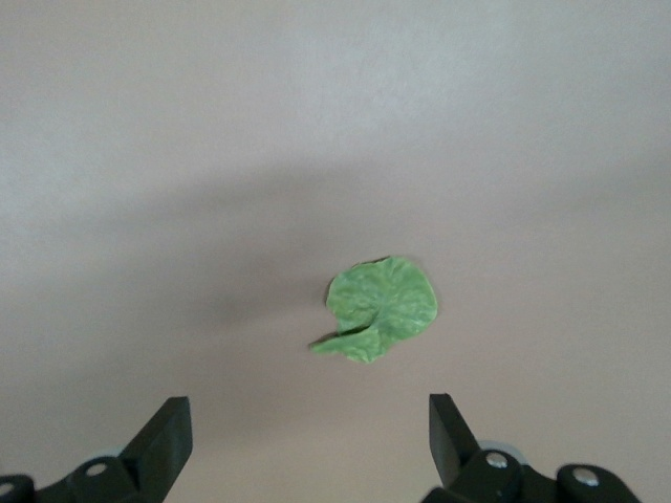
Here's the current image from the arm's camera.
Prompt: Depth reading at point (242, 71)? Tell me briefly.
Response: Approximately 13.3 inches.

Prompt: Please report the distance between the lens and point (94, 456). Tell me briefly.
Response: Point (94, 456) sits about 18.0 inches away.

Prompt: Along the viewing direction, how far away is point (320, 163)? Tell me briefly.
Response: About 14.3 inches from the camera.

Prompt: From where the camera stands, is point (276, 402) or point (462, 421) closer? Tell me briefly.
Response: Point (462, 421) is closer.

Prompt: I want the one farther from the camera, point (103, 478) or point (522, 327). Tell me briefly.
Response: point (522, 327)

